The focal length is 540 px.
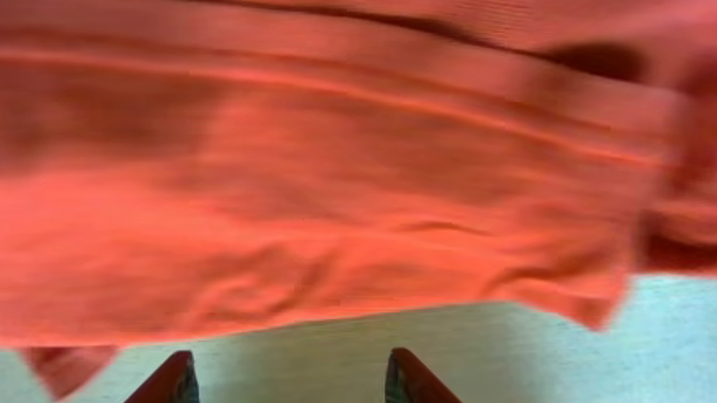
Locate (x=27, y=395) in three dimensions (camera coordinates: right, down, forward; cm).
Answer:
(-16.1, 9.5, 24.3)

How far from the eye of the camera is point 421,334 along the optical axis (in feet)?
0.73

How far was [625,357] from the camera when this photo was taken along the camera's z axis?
243 mm

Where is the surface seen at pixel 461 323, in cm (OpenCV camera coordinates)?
(4.0, 4.8, 21.8)

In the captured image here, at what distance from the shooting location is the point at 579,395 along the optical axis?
265 mm

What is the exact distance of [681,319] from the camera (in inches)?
8.84

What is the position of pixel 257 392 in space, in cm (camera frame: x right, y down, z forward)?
(-4.8, 9.0, 24.9)

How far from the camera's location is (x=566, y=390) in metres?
0.26

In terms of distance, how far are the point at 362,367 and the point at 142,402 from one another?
0.17 meters

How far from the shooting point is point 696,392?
10.54 inches

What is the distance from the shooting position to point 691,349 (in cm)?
24.1

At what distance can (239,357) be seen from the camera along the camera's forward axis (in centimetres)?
22.8

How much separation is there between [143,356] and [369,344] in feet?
0.32

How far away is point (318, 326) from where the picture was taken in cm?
21.5
